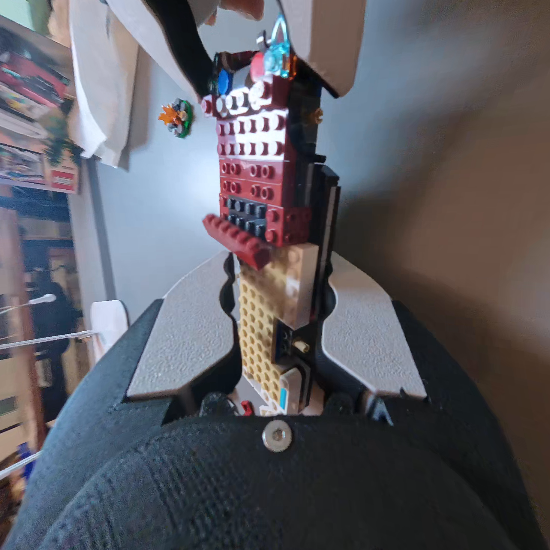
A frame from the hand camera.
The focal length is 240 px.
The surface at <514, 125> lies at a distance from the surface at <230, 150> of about 0.114 m.
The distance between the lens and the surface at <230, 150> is 0.103 m.
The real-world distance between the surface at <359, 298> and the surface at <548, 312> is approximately 0.072 m.
